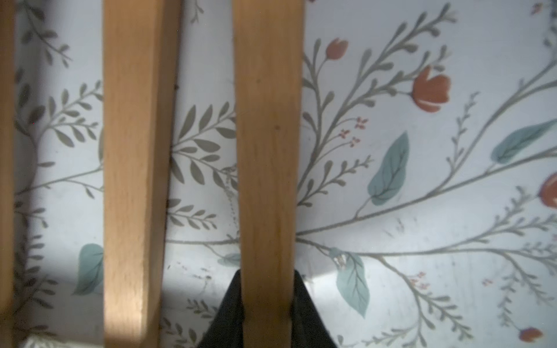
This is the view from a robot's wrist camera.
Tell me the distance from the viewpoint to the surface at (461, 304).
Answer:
Approx. 96 mm
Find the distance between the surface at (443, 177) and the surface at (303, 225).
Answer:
Approx. 63 mm
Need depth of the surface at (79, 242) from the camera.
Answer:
Approx. 94 mm
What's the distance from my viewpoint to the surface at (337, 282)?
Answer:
Approx. 95 mm
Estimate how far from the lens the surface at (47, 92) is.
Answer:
Approx. 81 mm
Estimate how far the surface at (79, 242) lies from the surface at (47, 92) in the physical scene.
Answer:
Approx. 64 mm
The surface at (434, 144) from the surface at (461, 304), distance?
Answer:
Approx. 77 mm
